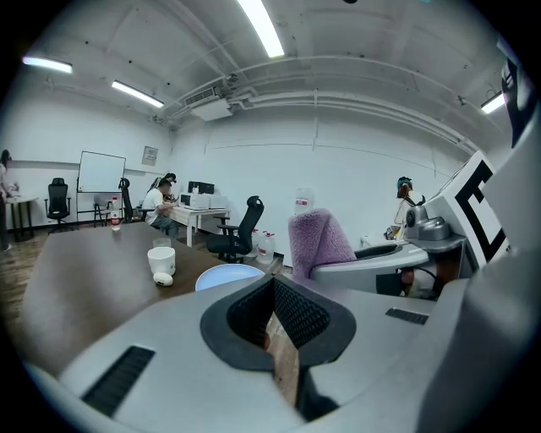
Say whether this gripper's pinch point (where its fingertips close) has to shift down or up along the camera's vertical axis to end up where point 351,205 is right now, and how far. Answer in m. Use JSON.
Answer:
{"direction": "up", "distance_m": 0.207}

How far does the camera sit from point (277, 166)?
8.099 ft

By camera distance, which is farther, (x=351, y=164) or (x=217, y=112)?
(x=217, y=112)

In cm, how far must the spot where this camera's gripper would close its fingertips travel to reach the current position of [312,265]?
3.1

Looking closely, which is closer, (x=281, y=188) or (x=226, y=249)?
(x=226, y=249)

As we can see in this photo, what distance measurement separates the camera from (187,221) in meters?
1.776

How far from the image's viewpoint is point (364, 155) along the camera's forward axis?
6.400ft

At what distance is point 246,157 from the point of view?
2.683 m

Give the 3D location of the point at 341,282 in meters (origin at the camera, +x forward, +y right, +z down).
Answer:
(0.093, 0.059, 0.057)

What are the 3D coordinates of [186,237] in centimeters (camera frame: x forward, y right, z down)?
(260.1, -195.8, 52.3)

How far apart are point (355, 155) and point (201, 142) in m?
3.843

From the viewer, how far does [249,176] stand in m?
2.656

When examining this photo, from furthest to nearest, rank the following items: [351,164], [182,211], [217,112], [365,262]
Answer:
[217,112], [351,164], [182,211], [365,262]

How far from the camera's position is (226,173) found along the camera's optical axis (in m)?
2.844

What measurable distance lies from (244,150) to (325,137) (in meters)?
1.751

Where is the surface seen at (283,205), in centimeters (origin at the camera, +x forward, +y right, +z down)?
(240.8, 22.8, -16.4)

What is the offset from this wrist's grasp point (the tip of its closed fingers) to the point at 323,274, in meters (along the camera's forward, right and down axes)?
(-0.004, 0.039, 0.001)

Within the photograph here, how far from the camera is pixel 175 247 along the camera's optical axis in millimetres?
589

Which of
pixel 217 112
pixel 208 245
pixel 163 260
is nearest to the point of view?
pixel 163 260

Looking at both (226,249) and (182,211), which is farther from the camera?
(182,211)

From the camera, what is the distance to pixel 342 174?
2.100 meters

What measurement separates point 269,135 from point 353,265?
2.991m

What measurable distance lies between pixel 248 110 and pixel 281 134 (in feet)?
4.033

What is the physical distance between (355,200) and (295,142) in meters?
1.609

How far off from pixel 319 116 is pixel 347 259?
305.9 cm

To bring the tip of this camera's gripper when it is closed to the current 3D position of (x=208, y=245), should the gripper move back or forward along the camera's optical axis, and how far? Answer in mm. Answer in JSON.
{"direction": "forward", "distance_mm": 1321}

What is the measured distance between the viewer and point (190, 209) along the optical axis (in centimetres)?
187.3
